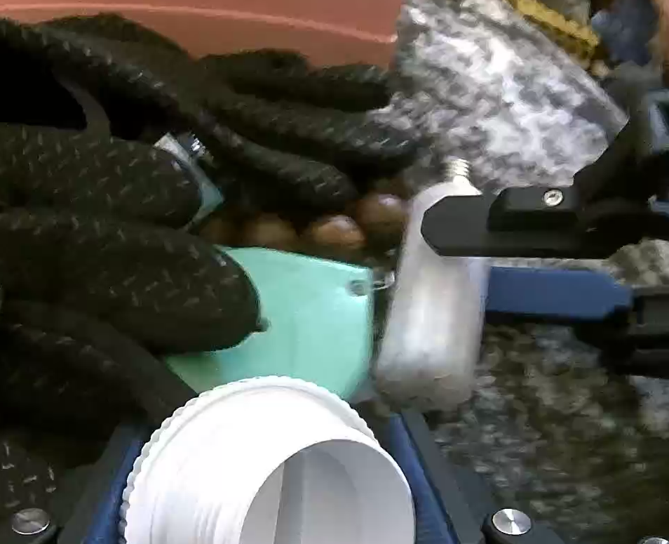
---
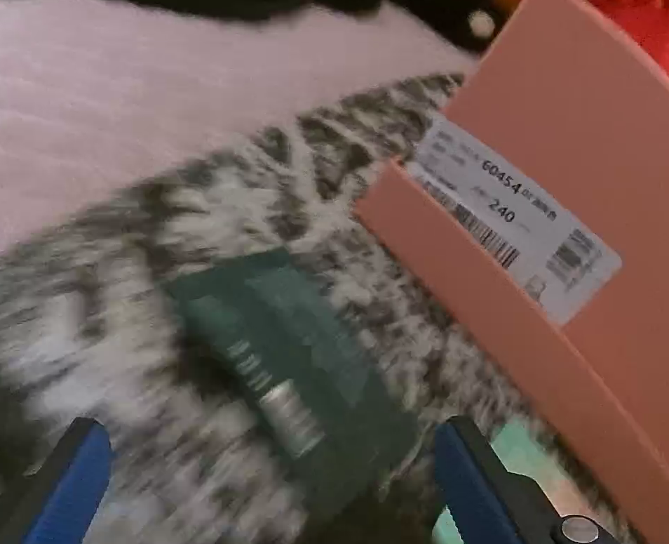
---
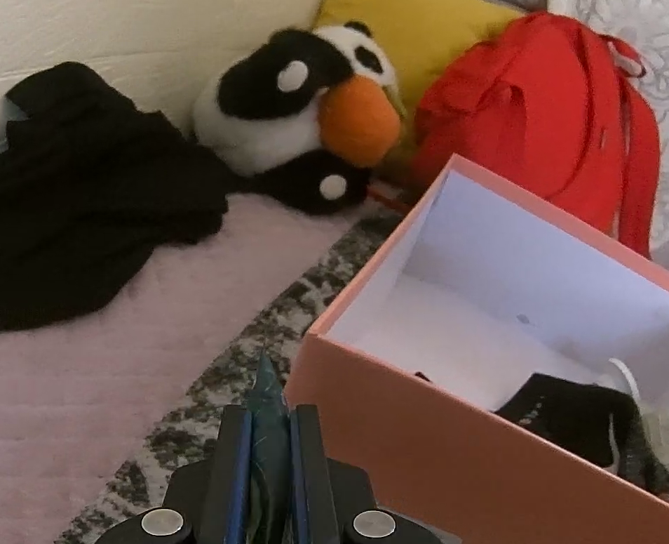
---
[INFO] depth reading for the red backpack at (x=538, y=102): 54.2 centimeters
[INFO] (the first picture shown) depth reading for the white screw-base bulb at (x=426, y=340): 13.7 centimeters
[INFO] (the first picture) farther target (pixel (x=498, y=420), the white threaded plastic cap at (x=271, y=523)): pixel (x=498, y=420)
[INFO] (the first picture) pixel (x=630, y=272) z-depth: 22.2 centimeters
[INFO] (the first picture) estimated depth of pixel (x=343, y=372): 13.2 centimeters
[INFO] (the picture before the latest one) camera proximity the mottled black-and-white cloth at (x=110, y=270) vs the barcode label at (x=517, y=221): the mottled black-and-white cloth
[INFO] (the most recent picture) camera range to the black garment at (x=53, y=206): 34.6 centimeters
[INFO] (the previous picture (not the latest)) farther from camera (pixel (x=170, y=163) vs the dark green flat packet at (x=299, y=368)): pixel (x=170, y=163)
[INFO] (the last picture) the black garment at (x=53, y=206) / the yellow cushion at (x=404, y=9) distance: 56.2 centimeters
